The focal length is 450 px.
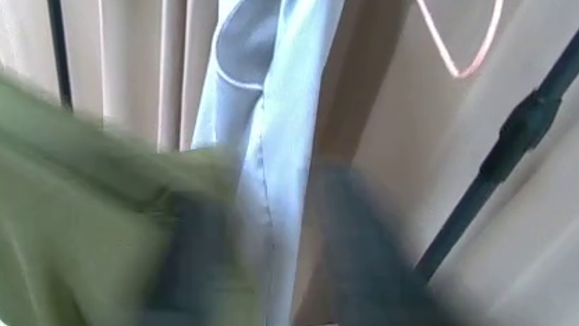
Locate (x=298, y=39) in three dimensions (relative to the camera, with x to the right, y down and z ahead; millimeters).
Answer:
(6, -105, 394)

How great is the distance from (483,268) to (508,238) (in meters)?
0.077

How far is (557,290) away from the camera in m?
0.716

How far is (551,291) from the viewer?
719 millimetres

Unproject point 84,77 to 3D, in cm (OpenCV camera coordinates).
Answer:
(-50.1, -20.9, 105.9)

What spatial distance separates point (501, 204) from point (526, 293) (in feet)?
0.522

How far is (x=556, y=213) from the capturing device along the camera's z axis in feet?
2.160

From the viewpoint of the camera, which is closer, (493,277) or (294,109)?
(294,109)

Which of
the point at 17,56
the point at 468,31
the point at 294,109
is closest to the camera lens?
the point at 294,109

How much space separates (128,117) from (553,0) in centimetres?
79.6

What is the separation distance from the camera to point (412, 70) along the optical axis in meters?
0.666

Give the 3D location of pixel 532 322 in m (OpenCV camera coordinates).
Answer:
(0.389, 0.258, 0.754)

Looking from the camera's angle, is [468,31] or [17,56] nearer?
[468,31]

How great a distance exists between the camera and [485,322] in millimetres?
809

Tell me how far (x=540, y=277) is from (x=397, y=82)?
0.374 meters

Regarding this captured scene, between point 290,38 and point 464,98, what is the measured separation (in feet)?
1.145

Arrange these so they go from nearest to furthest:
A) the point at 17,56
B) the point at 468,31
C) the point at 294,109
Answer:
the point at 294,109
the point at 468,31
the point at 17,56

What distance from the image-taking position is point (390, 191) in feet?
2.578

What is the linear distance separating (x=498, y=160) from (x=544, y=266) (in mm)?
350

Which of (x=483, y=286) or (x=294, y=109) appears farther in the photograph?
(x=483, y=286)

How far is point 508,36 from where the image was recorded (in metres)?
0.583

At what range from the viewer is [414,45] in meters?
0.646

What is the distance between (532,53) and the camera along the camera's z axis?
0.571 metres
